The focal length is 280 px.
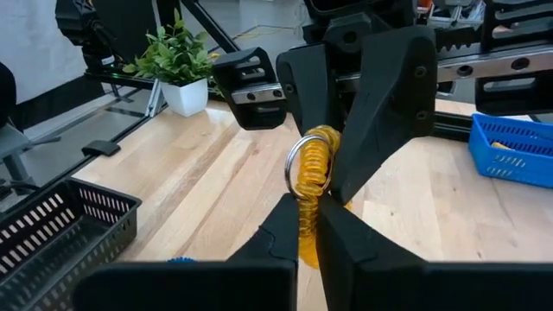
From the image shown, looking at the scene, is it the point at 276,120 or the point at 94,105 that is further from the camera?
the point at 94,105

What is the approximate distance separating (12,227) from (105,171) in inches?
5.72

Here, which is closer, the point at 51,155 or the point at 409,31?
the point at 409,31

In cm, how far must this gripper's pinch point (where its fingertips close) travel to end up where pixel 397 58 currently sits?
7.7

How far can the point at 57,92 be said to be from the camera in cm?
210.6

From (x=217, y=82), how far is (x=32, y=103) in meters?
2.49

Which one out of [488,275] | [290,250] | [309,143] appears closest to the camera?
[488,275]

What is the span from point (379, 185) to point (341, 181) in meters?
0.33

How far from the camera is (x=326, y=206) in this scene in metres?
0.09

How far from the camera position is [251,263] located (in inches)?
1.42

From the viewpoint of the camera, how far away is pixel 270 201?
378 millimetres

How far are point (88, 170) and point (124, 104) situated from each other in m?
2.35

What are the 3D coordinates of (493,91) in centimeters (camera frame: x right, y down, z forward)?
(11.4, -3.5, 14.5)

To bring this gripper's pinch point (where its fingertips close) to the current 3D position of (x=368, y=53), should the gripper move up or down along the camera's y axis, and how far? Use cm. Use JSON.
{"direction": "up", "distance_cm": 6.7}

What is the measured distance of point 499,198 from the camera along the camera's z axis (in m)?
0.39

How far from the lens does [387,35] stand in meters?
0.13

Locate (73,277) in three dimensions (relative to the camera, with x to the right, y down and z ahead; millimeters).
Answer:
(-184, 109, 249)

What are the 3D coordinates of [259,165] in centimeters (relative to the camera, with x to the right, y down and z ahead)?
(-2.8, 1.4, 44.2)

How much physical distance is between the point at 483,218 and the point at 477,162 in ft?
0.38

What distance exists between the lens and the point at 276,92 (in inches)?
7.14

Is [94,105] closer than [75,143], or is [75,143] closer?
[75,143]

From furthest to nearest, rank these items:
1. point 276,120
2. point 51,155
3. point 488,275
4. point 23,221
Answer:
point 51,155, point 23,221, point 276,120, point 488,275

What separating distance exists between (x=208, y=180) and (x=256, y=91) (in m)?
0.25

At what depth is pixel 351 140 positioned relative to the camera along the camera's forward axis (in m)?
0.12

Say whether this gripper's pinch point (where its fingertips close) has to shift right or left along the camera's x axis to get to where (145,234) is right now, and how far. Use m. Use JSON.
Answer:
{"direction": "left", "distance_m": 0.168}

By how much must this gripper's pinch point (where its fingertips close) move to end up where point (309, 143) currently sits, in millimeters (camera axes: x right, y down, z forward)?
(2, -24, 4)

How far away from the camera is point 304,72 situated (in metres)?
0.14
